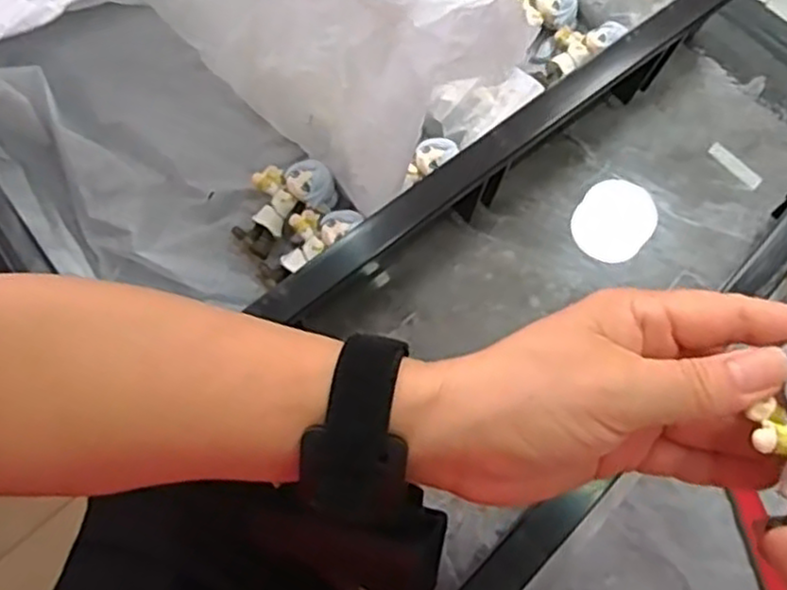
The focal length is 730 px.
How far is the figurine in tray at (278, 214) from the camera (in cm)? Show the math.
Edge pixels: (234, 237), (326, 167)
Physical span: about 6.5 cm
Span in the image = sqrt((326 - 234)^2 + (237 - 167)^2) = 116 px
Depth = focal length * physical span / span in the image = 730 * 6.5 / 116 = 40.9 cm
